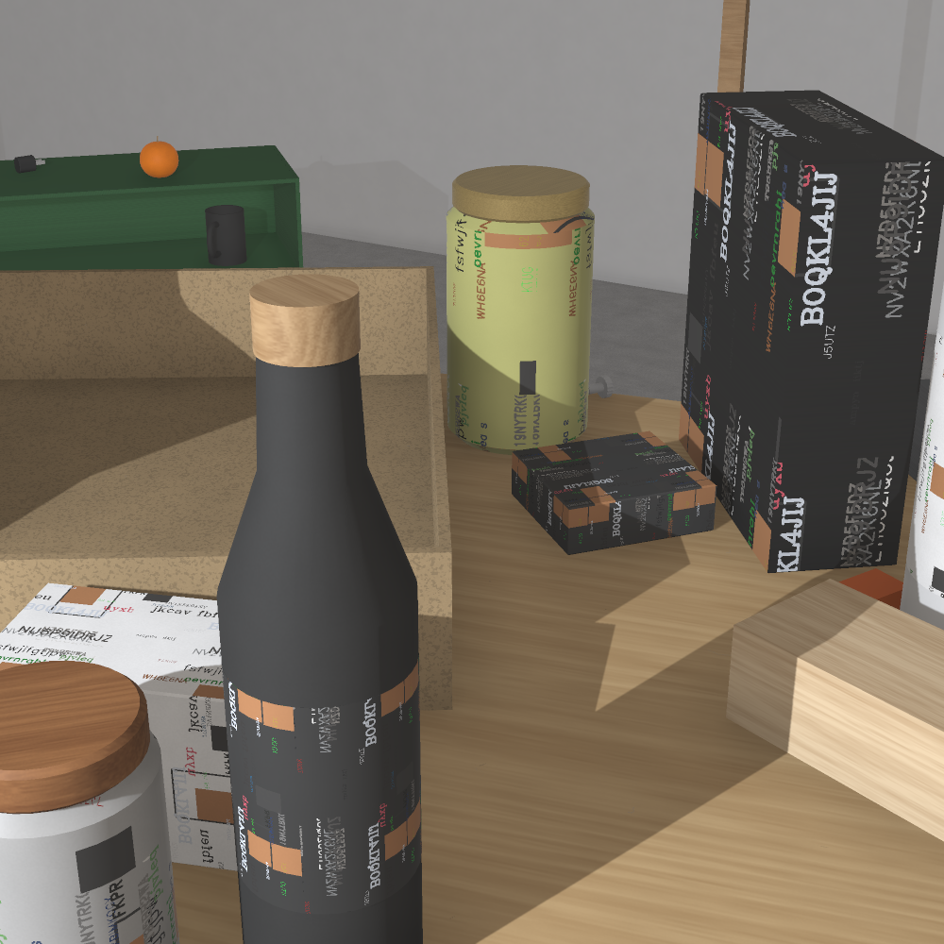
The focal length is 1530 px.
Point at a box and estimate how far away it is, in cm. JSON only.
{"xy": [808, 322], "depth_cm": 70.6}
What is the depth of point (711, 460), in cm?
84.6
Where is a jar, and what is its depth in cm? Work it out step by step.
Position in the image: (518, 307)
Edges: (446, 310), (590, 310)
Size in pixels = 590 - 446 = 144 px
True size ≈ 8.2 cm
Distance from the camera = focal length * true size / size in pixels = 1530 * 8.2 / 144 = 87.1 cm
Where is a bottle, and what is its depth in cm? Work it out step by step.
Position in the image: (320, 648)
Edges: (218, 611), (417, 607)
Size in pixels = sqrt((417 - 218)^2 + (611 - 607)^2) = 199 px
True size ≈ 5.8 cm
Distance from the camera = focal length * true size / size in pixels = 1530 * 5.8 / 199 = 44.6 cm
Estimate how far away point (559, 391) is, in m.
0.877
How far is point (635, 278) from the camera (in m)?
4.284
